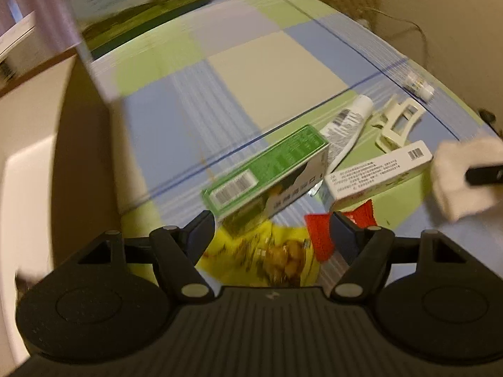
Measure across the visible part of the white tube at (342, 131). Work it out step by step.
Actual size ~ 3.7 cm
Endpoints: (330, 121), (355, 142)
Size in pixels = sqrt((355 - 330)**2 + (142 - 121)**2) = 33 px
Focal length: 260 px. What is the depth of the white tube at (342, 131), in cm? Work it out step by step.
Depth = focal length * actual size / size in pixels = 260 * 3.7 / 33 = 29.2 cm
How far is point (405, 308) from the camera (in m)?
0.048
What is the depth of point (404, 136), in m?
0.261
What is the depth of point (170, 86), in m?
0.333
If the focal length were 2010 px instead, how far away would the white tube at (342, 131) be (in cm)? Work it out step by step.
Depth = focal length * actual size / size in pixels = 2010 * 3.7 / 33 = 225.4 cm
